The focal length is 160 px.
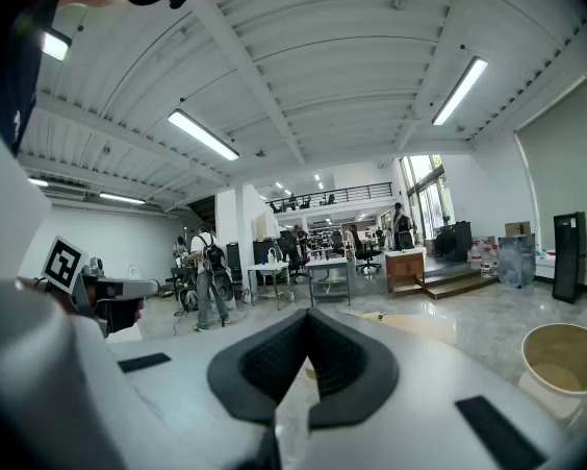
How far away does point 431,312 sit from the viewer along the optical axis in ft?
5.209

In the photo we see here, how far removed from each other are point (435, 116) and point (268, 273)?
3.656m

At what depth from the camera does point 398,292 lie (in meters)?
2.356

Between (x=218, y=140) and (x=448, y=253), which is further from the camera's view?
(x=448, y=253)

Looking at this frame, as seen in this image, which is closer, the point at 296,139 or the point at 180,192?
the point at 296,139

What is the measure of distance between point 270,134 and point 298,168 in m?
0.953

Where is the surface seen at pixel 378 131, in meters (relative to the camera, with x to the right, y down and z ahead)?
(1.465, -1.823, 2.225)

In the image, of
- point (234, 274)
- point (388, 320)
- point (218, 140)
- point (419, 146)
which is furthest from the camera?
point (234, 274)

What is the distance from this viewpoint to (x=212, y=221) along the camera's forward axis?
4.983 meters

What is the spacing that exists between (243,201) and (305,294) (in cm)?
239.7

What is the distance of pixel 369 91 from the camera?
4.587 feet

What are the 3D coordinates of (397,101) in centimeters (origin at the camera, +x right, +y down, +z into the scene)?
(137.6, -182.9, 147.2)

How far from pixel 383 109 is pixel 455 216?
12.235 feet

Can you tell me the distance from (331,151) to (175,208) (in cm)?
521.2

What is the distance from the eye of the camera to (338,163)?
286.2cm

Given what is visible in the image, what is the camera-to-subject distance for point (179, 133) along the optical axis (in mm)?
1857

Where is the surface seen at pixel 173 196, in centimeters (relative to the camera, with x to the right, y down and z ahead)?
(-343.2, -105.7, 388.3)

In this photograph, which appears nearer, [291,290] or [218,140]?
[218,140]

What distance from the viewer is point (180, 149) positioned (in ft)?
7.319

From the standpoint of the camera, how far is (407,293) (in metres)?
2.311

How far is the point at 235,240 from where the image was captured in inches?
166.86

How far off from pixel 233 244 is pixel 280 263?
1.405 m

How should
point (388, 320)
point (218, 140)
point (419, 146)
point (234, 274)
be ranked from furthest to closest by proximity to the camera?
1. point (234, 274)
2. point (419, 146)
3. point (218, 140)
4. point (388, 320)
